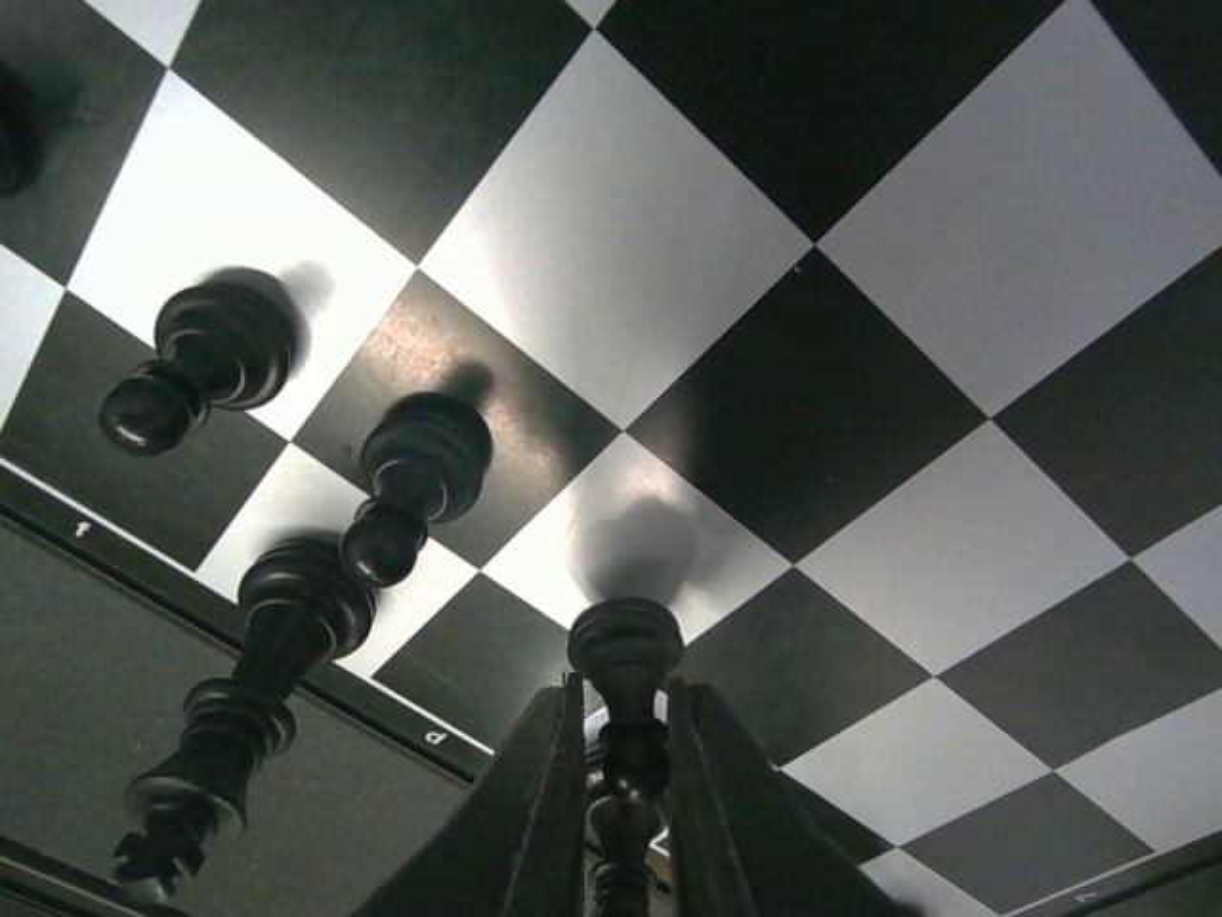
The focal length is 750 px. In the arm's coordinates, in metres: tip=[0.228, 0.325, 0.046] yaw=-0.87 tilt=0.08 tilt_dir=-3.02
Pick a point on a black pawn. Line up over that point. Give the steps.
Black pawn: at (226, 342)
Going straight down, the gripper lands at: (625, 721)
Offset right in the picture: about -0.045 m
Offset up in the picture: about 0.047 m
Picture right, in the arm's axes = (cos(yaw), sin(yaw)) = (cos(-0.87), sin(-0.87)) = (0.645, -0.764)
Picture up, in the arm's axes = (-sin(yaw), cos(yaw)) = (0.764, 0.645)
Move = offset right * picture right + offset up * picture up = -0.045 * (0.645, -0.764) + 0.047 * (0.764, 0.645) = (0.007, 0.065) m
Target = tip + move = (0.228, 0.325) + (0.007, 0.065) = (0.235, 0.390) m
Distance to move = sqrt(0.007^2 + 0.065^2) = 0.065 m
Lined up before moving (within 0.02 m)? 0.065 >= 0.02, so no
